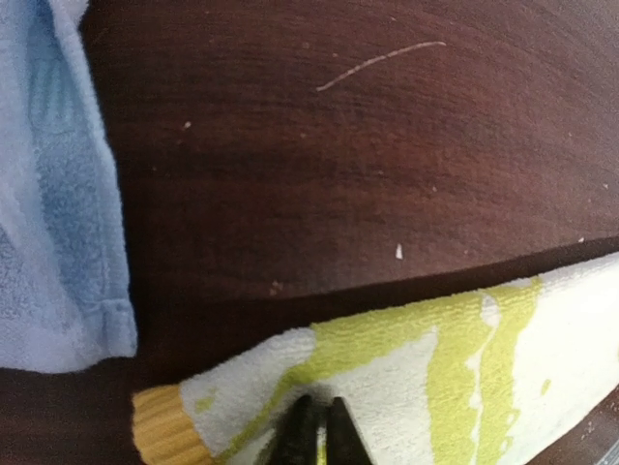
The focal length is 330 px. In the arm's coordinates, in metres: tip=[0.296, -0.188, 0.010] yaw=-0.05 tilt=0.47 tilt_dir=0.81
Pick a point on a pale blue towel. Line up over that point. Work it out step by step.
Pale blue towel: pixel (65, 307)
Spot straight below the gripper: (317, 404)
Error right in the picture ≈ -0.065 m
Error up in the picture ≈ 0.041 m
Picture right, in the arm's axes = (cos(yaw), sin(yaw)) = (cos(-0.05), sin(-0.05)) = (0.999, -0.050)
Picture up, in the arm's axes = (-sin(yaw), cos(yaw)) = (0.050, 0.999)
Move = error right × picture right + error up × picture up = -0.065 × (0.999, -0.050) + 0.041 × (0.050, 0.999) = (-0.063, 0.044) m
New position = tip + move = (0.296, -0.188) + (-0.063, 0.044) = (0.233, -0.144) m
Distance to move = √((-0.063)² + 0.044²) = 0.077 m
Lined up before moving (within 0.02 m)? 0.077 ≥ 0.02, so no
